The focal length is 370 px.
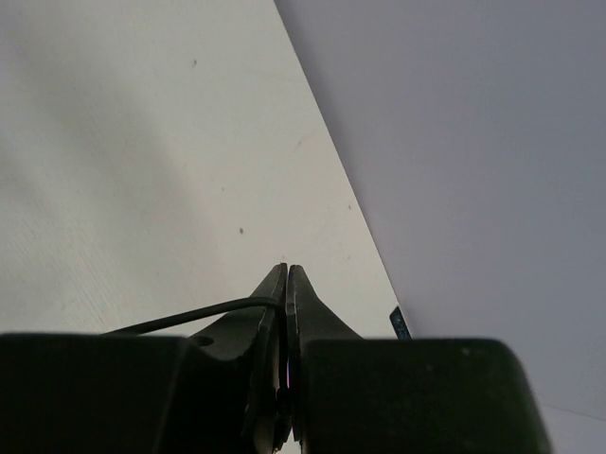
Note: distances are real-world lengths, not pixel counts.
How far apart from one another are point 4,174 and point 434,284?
0.568m

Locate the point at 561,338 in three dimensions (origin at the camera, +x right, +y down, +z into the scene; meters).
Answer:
(0.355, 0.145, 0.503)

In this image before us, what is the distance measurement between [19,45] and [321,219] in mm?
394

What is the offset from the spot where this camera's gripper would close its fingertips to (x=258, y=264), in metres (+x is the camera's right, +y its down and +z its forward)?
(-0.052, 0.024, 0.330)

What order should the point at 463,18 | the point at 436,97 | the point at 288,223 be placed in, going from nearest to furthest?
the point at 463,18 < the point at 436,97 < the point at 288,223

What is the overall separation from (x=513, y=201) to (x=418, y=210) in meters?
0.132

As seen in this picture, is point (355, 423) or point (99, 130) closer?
point (355, 423)

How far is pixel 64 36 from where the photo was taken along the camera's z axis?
14.12 inches

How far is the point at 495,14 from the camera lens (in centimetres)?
37.6

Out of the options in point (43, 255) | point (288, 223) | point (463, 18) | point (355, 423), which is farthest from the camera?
point (288, 223)

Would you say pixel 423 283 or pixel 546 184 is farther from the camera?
pixel 423 283

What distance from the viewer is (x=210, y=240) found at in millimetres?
440

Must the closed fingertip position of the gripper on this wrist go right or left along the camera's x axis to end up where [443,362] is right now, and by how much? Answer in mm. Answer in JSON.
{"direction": "right", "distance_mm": 19}

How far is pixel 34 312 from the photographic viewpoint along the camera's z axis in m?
0.325

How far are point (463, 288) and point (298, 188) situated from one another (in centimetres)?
29.7

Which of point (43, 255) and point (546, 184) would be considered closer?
point (43, 255)

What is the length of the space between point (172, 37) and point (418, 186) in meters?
0.373

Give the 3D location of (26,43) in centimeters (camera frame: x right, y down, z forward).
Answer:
(-25.5, -17.4, 33.8)

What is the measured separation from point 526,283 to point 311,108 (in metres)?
0.394

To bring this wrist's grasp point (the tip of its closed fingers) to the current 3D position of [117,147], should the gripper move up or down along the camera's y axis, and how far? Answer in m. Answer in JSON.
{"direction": "up", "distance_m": 0.105}

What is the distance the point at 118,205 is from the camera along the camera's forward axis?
378 millimetres

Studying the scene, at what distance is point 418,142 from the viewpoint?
19.68 inches

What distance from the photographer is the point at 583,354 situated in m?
0.494

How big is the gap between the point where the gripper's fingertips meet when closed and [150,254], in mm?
290

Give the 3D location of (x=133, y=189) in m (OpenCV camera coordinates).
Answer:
(-0.178, -0.045, 0.389)

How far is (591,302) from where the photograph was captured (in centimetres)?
45.4

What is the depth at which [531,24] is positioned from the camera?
360 millimetres
